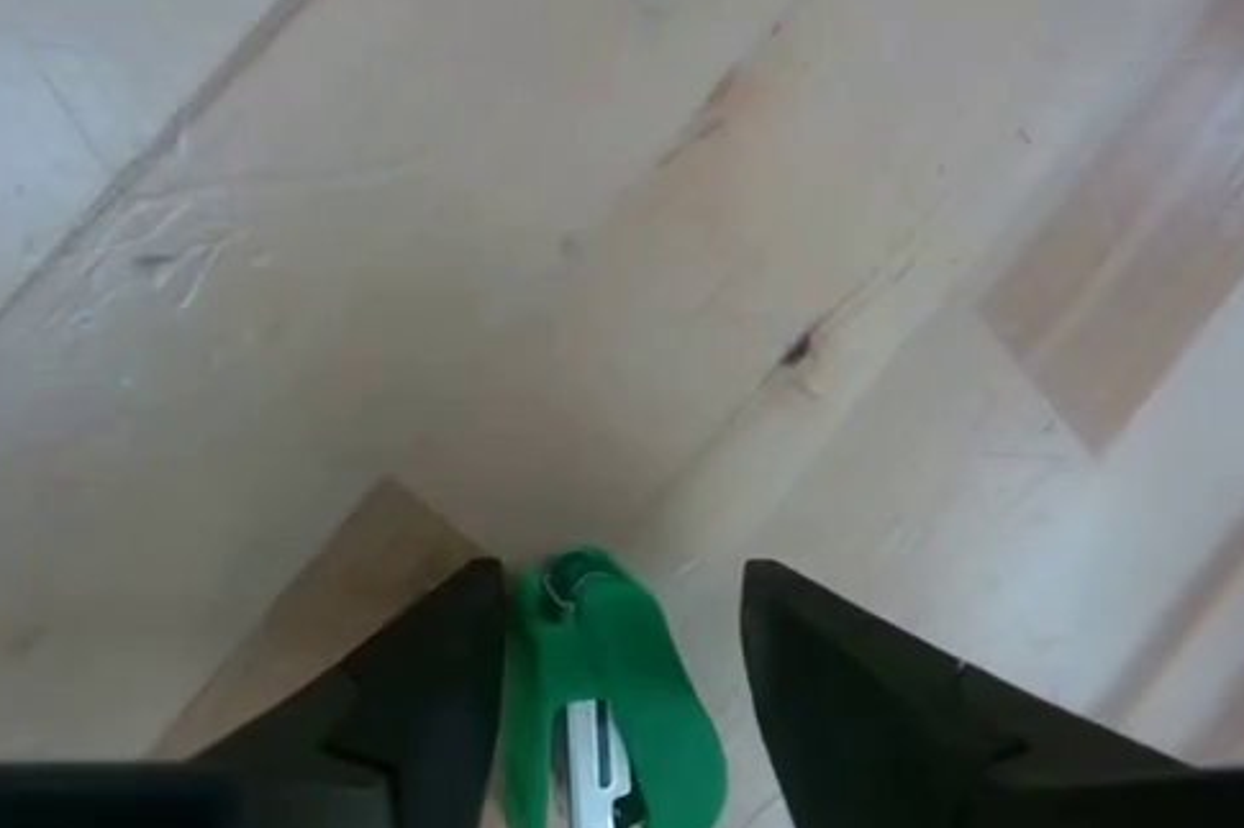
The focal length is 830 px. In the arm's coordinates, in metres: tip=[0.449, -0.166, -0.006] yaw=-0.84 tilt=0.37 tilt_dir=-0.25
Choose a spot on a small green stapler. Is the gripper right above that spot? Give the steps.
Small green stapler: at (609, 734)
Going straight down, the gripper lands at: (628, 594)
Offset right in the picture ≈ -0.007 m
Offset up in the picture ≈ -0.014 m
Picture right, in the arm's axes = (cos(yaw), sin(yaw)) = (cos(-0.84), sin(-0.84)) = (0.667, -0.745)
Picture up, in the arm's axes = (-sin(yaw), cos(yaw)) = (0.745, 0.667)
Move = offset right × picture right + offset up × picture up = -0.007 × (0.667, -0.745) + (-0.014) × (0.745, 0.667) = (-0.015, -0.004) m
Target = tip + move = (0.449, -0.166) + (-0.015, -0.004) = (0.434, -0.170) m
Length of the move = √((-0.015)² + (-0.004)²) = 0.016 m
Lined up (within 0.02 m)? 0.016 < 0.02, so yes
